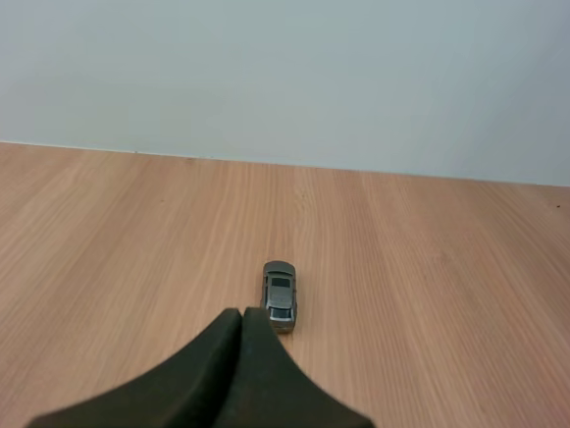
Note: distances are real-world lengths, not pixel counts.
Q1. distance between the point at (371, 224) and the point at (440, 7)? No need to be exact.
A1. That's roughly 23 cm.

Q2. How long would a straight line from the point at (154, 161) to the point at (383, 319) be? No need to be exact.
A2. I'd say 33 cm.

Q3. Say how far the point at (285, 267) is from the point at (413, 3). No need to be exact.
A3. My estimate is 30 cm.

